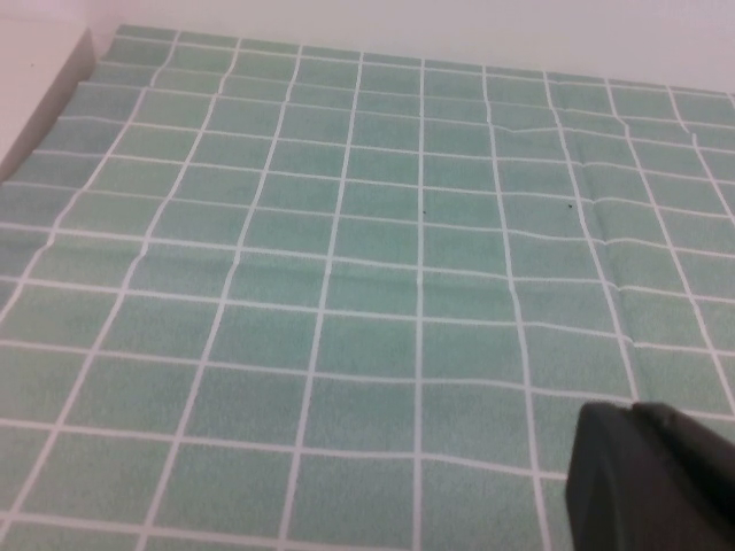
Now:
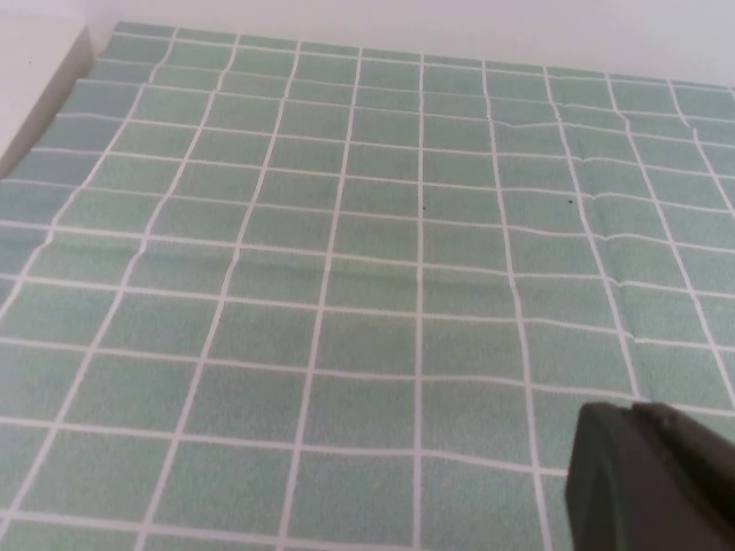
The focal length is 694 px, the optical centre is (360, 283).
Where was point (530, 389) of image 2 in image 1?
[529, 393]
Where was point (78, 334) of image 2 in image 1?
[79, 337]
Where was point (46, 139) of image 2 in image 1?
[48, 141]
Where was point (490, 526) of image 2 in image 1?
[490, 529]
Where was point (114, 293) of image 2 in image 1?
[115, 295]
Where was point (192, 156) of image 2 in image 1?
[193, 159]
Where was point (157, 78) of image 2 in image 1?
[159, 82]
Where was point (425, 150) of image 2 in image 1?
[425, 155]
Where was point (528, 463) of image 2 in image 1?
[528, 466]
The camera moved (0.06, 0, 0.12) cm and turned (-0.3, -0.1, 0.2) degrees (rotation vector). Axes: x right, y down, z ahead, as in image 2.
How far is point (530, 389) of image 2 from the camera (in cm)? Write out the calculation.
In image 1: (529, 393)
Lens distortion: small
With the camera's turn undone = (529, 393) rotated by (0.3, 0.1, -0.2) degrees = (531, 389)
Disparity in x = 531 - 530 = 1 px, too small to triangulate
Estimated depth ≈ 33.8 cm
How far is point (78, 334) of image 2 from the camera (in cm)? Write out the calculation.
In image 1: (79, 337)
Lens distortion: small
With the camera's turn undone = (79, 337) rotated by (0.3, 0.1, -0.2) degrees = (81, 334)
Disparity in x = 81 - 78 = 3 px, too small to triangulate
Estimated depth ≈ 34.8 cm
